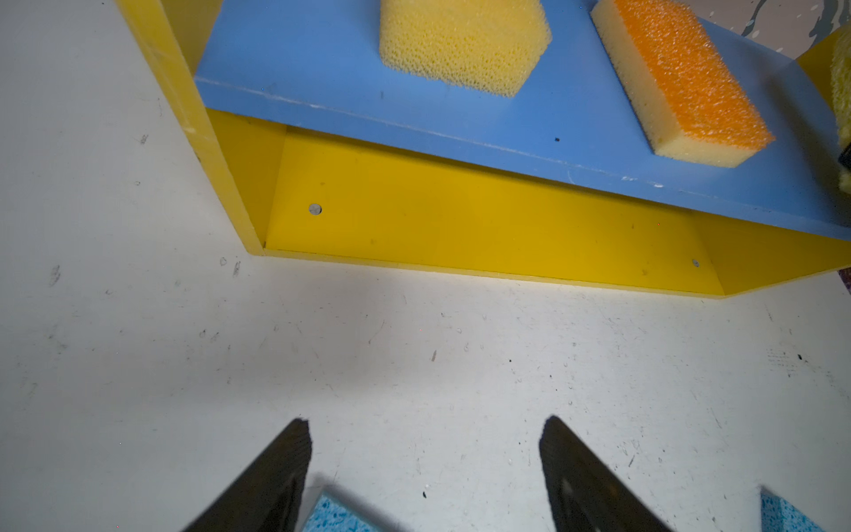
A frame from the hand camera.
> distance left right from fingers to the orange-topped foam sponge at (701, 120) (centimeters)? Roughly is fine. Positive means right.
14
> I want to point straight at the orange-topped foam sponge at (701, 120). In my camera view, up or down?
up
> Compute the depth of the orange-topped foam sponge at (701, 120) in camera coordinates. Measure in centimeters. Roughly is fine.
15
